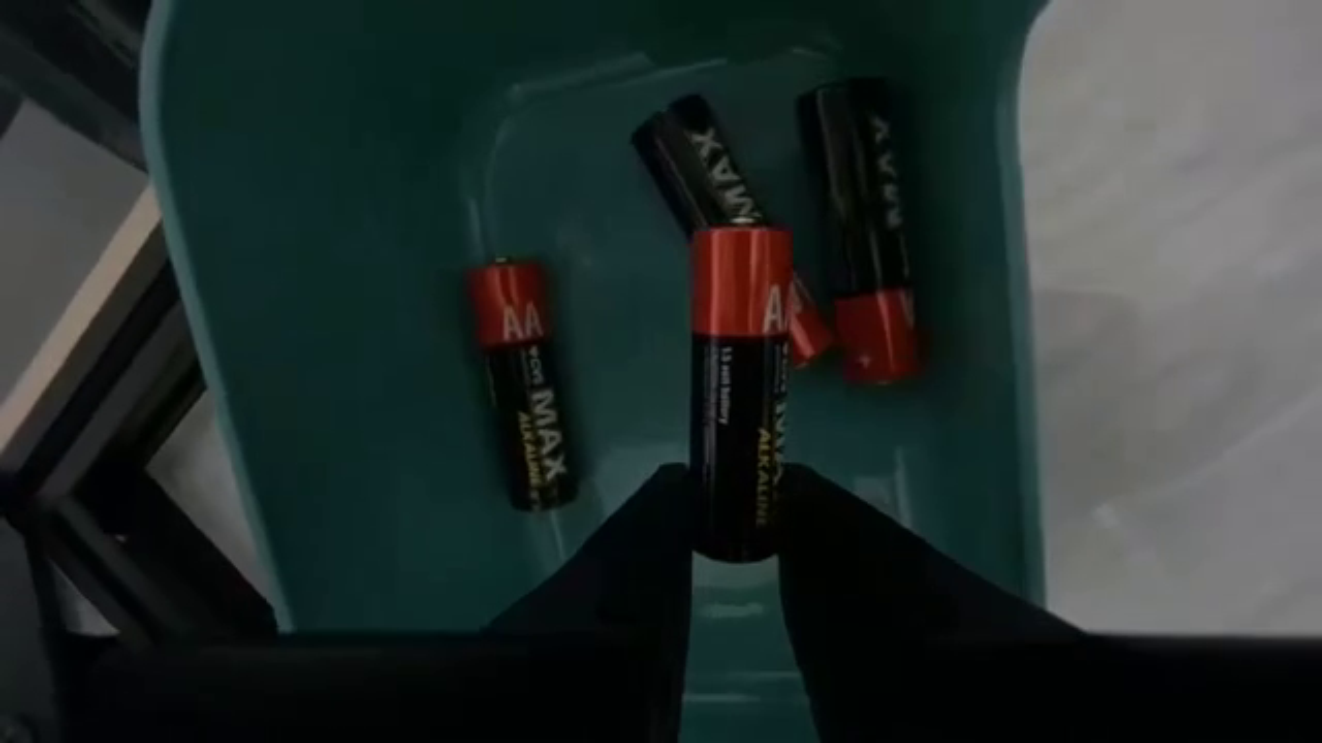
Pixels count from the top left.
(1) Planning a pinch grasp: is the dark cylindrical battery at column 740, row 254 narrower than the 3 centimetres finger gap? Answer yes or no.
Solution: Yes
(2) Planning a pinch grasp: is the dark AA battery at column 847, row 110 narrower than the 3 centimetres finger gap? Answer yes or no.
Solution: Yes
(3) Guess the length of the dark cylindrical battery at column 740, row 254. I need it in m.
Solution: Approximately 0.046 metres
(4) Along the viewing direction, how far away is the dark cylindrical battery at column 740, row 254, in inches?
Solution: Approximately 3.6 inches
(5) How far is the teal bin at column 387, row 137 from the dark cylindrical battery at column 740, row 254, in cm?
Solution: Approximately 6.7 centimetres
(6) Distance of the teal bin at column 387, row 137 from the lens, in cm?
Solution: Approximately 11.5 centimetres
